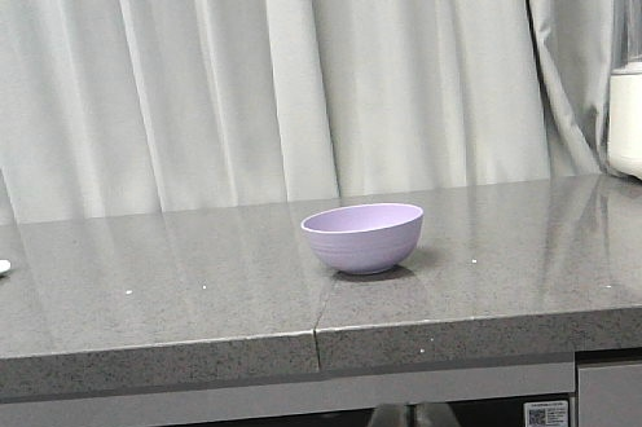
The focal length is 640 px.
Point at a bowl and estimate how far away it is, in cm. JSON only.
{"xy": [357, 238], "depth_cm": 64.1}
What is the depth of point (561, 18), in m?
1.097
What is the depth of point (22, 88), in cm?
112.5
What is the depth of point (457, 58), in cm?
110.6
